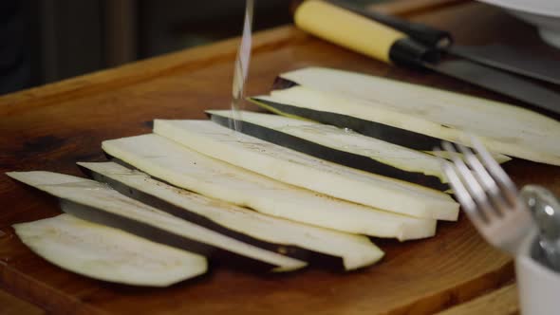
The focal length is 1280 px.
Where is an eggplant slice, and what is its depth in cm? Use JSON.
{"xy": [259, 191], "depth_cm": 66.3}
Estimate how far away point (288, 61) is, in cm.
93.0
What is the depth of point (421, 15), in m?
1.055
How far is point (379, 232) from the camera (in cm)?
64.0
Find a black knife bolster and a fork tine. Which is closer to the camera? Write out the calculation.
Black knife bolster: at (412, 53), depth: about 89.5 cm
Fork tine: at (470, 182), depth: about 58.4 cm
Comparison: 58.4 < 89.5
Answer: fork tine
